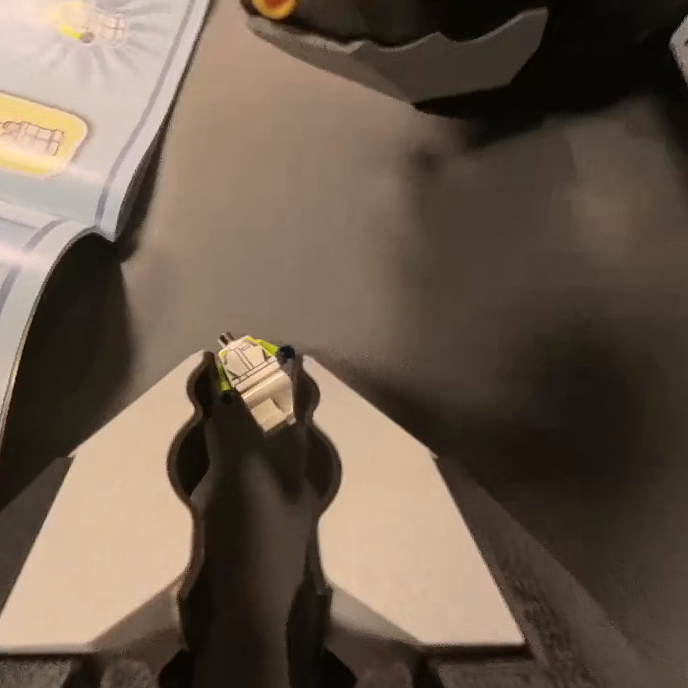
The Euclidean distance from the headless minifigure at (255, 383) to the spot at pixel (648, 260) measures 0.167 m.
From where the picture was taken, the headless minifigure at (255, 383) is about 0.140 m away.
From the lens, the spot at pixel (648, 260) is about 0.221 m away.
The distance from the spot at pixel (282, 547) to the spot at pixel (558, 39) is 0.175 m.
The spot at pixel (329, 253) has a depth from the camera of 0.183 m.
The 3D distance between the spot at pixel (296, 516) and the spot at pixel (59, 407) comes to 0.077 m.
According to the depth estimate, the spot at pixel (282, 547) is 0.135 m from the camera.
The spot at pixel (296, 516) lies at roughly 0.140 m from the camera.
